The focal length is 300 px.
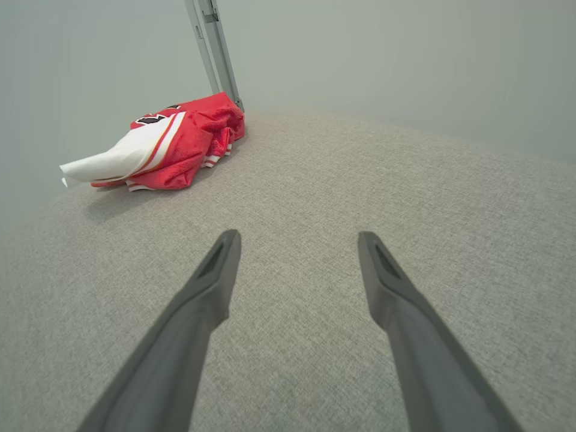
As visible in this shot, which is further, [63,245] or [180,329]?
[63,245]

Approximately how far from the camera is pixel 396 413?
131 mm

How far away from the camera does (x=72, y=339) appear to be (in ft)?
0.672

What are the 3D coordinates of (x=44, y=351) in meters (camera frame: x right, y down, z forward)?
(-0.172, 0.096, 0.205)

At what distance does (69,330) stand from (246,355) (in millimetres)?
143

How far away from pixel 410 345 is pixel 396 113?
0.687 meters

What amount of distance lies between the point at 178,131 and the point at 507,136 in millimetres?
561

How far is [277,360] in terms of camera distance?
0.161 meters

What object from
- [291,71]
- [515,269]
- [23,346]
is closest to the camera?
[515,269]

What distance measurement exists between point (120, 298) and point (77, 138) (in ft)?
2.534

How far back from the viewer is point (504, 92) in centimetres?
50.0

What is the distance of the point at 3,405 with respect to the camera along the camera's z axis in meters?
0.185

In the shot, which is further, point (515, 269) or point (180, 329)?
point (515, 269)

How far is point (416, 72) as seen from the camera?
0.589 m

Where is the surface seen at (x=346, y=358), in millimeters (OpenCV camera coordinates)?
(30, 74, 154)

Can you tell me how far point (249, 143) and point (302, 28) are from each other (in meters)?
0.504

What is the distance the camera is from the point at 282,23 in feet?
2.492

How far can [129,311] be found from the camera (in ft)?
0.691

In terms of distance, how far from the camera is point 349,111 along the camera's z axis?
29.64 inches

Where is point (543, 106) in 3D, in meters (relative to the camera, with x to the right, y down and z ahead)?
(0.417, -0.179, 0.471)

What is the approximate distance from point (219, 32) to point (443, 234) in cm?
101.5

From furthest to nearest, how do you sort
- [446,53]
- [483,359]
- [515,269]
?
[446,53], [515,269], [483,359]
